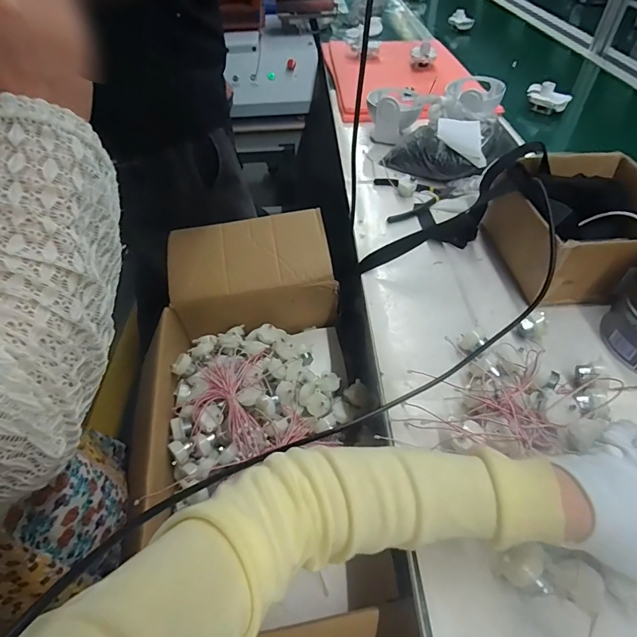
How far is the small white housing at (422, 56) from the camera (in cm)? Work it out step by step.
Endpoints: (424, 40), (424, 69)
Real size ≈ 7.7 cm
Apparent size = 69 − 40 = 29 px
Focal length ≈ 410 px
Depth = focal length × real size / apparent size = 410 × 7.7 / 29 = 108.9 cm
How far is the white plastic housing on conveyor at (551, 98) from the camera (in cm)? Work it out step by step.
Endpoints: (526, 98), (572, 98)
Real size ≈ 10.5 cm
Apparent size = 572 − 526 = 46 px
Depth = focal length × real size / apparent size = 410 × 10.5 / 46 = 93.6 cm
